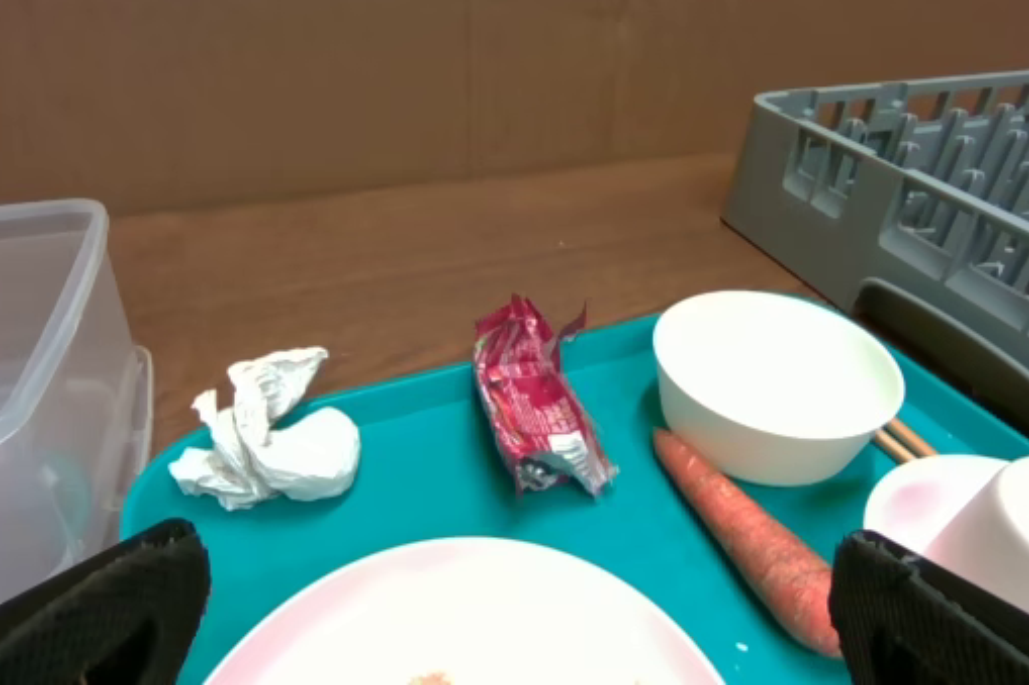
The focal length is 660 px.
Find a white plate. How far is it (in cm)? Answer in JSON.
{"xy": [482, 611], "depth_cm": 25.0}
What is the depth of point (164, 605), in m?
0.09
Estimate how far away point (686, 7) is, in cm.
61.6
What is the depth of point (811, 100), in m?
0.54
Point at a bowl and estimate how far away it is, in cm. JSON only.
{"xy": [783, 384], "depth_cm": 35.6}
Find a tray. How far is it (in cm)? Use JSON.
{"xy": [431, 492], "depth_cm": 31.1}
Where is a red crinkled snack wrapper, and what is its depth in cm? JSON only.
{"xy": [548, 445], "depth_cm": 32.2}
